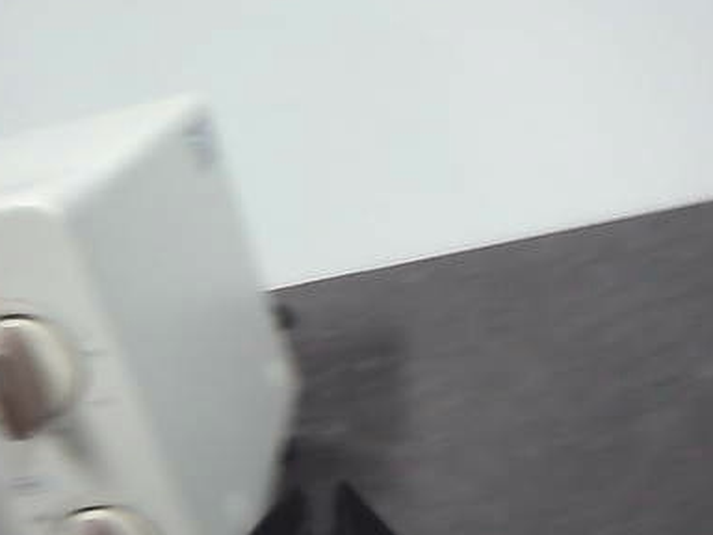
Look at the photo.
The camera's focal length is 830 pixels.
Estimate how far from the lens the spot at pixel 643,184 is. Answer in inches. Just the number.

27.8

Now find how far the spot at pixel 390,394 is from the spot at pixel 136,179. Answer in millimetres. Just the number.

264

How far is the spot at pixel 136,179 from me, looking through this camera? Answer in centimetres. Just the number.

30.7

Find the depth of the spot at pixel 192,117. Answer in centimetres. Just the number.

39.1

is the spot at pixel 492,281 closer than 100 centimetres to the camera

Yes.

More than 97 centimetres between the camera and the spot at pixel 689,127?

No.

